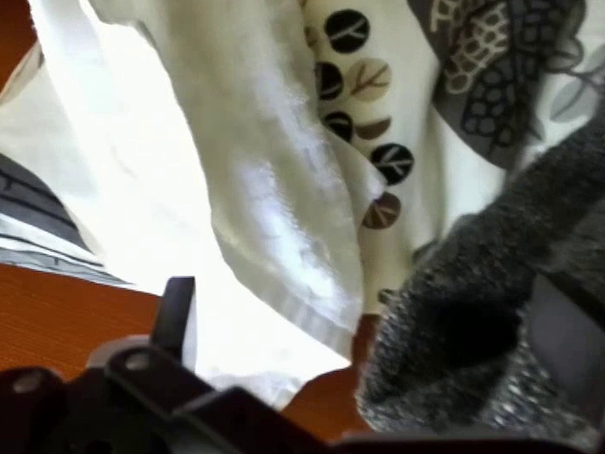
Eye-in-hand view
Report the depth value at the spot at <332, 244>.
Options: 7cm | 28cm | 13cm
28cm
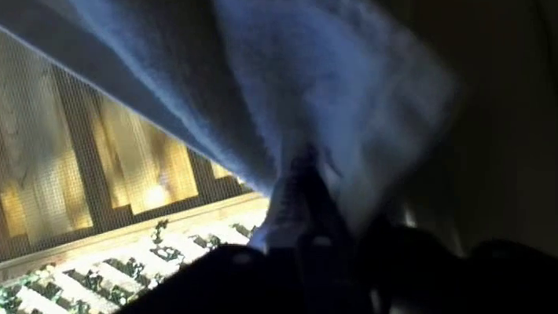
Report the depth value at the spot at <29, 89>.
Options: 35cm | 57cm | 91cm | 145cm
145cm
